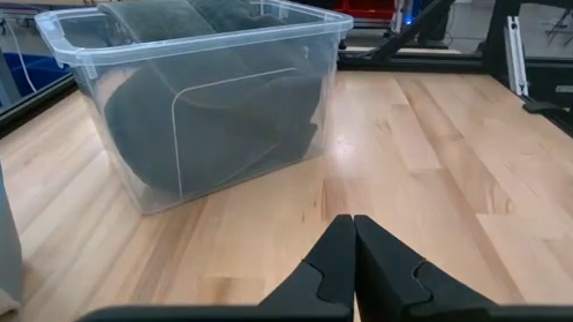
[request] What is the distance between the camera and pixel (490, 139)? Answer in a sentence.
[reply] Its depth is about 46.2 cm.
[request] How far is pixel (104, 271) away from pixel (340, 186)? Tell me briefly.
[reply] ~21.5 cm
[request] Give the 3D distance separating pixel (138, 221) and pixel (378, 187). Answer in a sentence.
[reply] That's roughly 22.4 cm.
